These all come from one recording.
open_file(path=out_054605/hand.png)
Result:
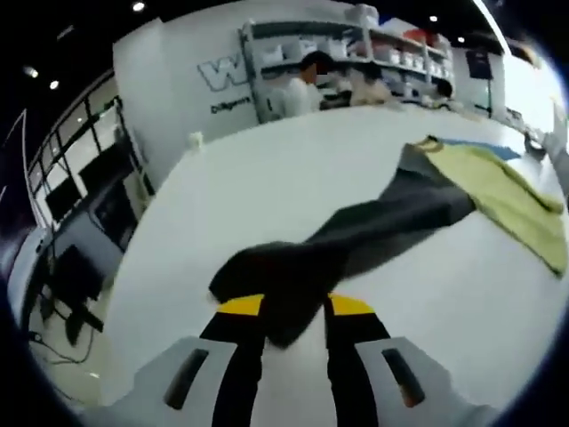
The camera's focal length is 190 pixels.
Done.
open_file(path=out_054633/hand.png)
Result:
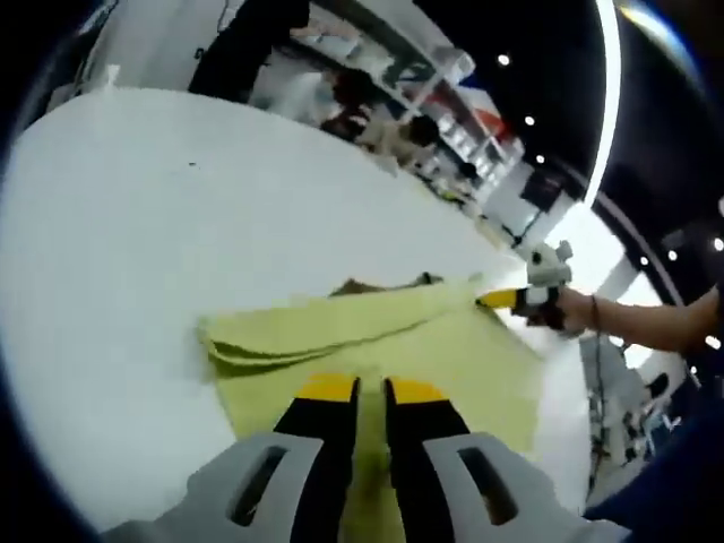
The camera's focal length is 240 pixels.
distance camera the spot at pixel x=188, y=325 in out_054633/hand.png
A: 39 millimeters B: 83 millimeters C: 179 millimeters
B
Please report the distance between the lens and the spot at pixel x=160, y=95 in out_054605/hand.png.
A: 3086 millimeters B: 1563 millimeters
B
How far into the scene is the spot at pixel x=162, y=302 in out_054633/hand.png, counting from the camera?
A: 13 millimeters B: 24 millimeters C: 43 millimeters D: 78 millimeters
D
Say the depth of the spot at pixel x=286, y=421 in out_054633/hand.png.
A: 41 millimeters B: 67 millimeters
B
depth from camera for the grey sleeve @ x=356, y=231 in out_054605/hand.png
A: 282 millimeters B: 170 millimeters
B
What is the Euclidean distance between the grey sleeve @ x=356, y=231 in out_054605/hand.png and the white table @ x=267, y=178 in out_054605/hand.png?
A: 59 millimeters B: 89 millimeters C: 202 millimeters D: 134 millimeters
C
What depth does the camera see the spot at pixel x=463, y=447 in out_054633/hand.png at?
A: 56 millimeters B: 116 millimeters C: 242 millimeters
A
